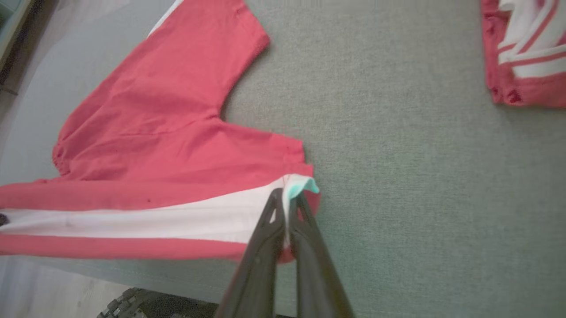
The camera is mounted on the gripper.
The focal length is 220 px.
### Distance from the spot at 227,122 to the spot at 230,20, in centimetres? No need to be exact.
Straight line: 13 cm.

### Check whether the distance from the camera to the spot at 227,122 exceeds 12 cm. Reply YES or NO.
YES

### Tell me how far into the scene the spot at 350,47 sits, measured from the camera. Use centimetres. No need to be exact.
Its depth is about 21 cm.

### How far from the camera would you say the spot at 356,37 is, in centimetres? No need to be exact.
It's 21 cm away.

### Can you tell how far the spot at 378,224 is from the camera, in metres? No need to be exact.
About 0.18 m.

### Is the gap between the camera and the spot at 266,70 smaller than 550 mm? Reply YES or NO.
YES

